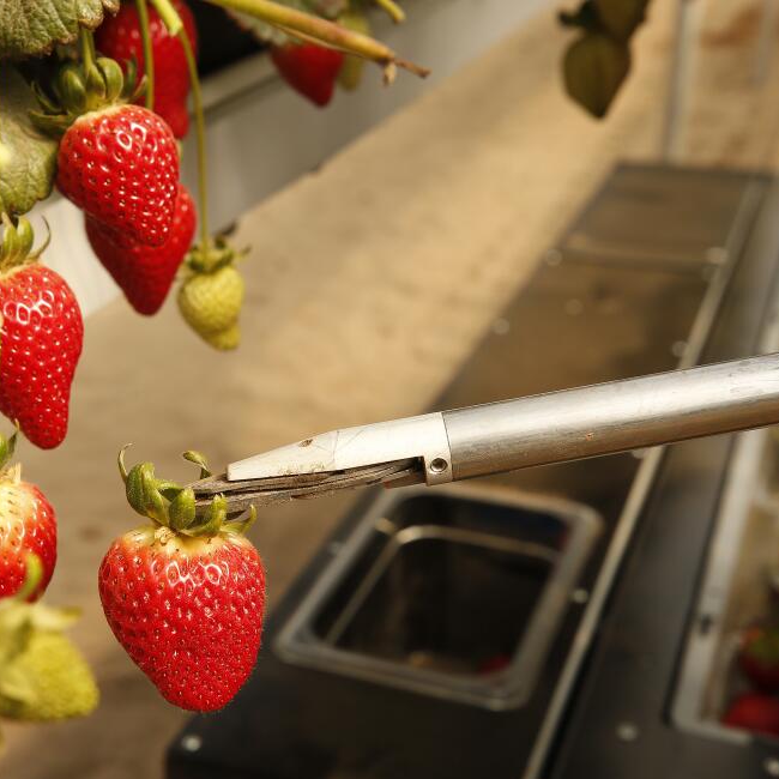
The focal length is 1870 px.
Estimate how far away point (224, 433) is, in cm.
128.8
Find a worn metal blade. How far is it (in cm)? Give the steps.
Location: (302, 483)
Opposite edges: (198, 495), (420, 471)
Size in pixels = √((420 - 198)² + (495 - 471)²) = 223 px
True size ≈ 4.2 cm
Distance from the camera = focal length · true size / size in pixels = 1870 · 4.2 / 223 = 35.2 cm
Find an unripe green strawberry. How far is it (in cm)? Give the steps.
Location: (49, 682)
Opposite edges: (0, 716), (83, 658)
Size in pixels = √((83 - 0)² + (716 - 658)²) = 101 px
True size ≈ 1.5 cm
Distance from the camera = focal length · true size / size in pixels = 1870 · 1.5 / 101 = 27.8 cm
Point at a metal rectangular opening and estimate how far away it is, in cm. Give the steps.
Location: (447, 592)
Opposite edges: (277, 647), (591, 543)
Size in pixels = √((591 - 277)² + (647 - 543)²) = 331 px
True size ≈ 16.0 cm
Distance from the camera = focal length · true size / size in pixels = 1870 · 16.0 / 331 = 90.4 cm
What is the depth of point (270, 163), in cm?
61.0
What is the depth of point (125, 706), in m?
1.013
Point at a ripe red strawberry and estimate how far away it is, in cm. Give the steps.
Location: (186, 596)
Opposite edges: (148, 463), (211, 711)
Size in pixels = √((211 - 148)² + (711 - 463)²) = 256 px
True size ≈ 5.1 cm
Distance from the camera = focal length · true size / size in pixels = 1870 · 5.1 / 256 = 37.3 cm
